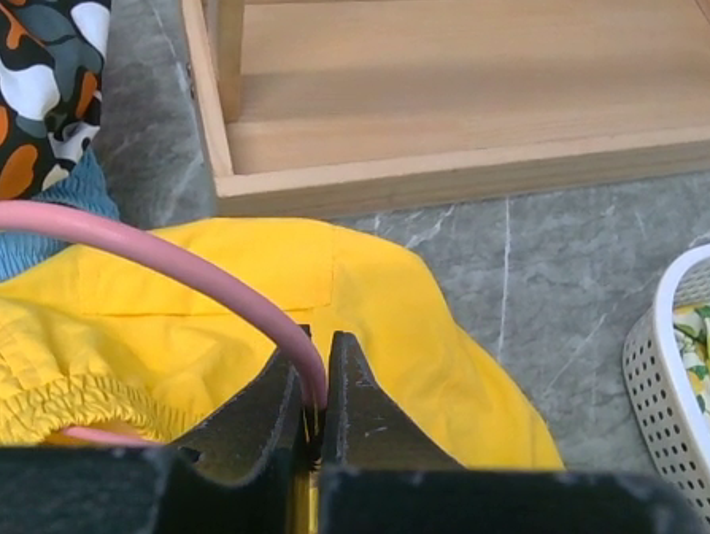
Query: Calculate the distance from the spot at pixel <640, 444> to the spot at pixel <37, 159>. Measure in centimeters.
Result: Roughly 42.7 centimeters.
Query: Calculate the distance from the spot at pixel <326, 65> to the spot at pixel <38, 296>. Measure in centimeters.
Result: Roughly 32.5 centimeters.
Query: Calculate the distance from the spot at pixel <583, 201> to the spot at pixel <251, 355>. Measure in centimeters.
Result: Roughly 34.5 centimeters.
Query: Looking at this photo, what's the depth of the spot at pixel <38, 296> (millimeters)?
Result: It's about 300 millimeters away.
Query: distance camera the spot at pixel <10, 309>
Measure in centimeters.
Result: The depth is 27.7 centimeters.
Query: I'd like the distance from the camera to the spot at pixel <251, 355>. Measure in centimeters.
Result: It's about 31.2 centimeters away.
